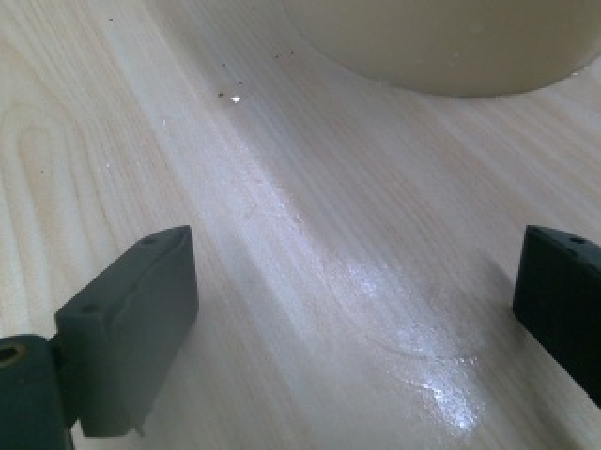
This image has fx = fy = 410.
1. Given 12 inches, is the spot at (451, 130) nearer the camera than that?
yes
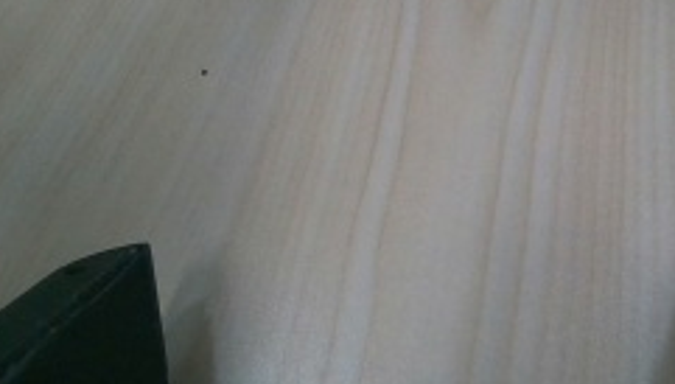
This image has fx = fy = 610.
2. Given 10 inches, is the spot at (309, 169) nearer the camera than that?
yes
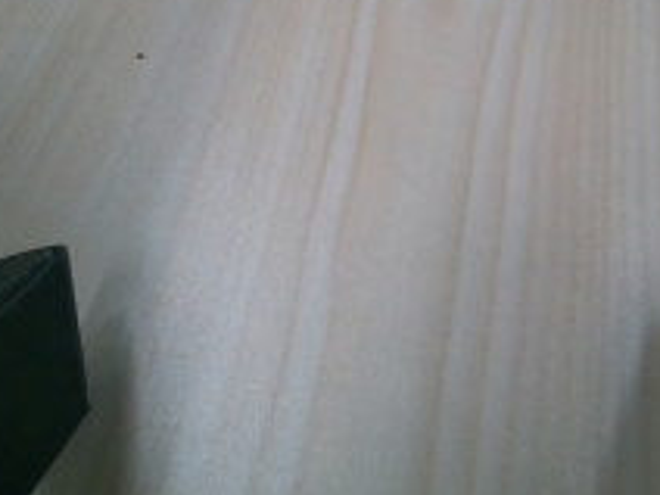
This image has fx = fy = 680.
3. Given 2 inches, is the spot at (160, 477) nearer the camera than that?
no
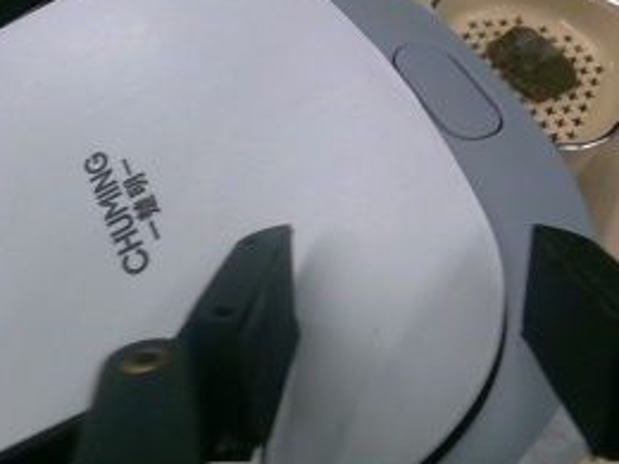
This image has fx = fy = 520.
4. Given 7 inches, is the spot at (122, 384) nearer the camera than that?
yes
